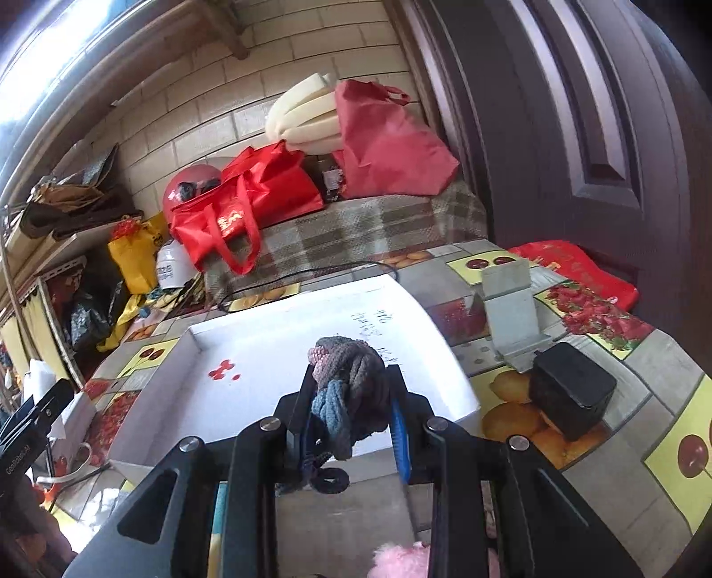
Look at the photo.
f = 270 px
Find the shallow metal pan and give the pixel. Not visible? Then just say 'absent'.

absent

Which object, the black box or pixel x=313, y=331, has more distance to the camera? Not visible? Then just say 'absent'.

pixel x=313, y=331

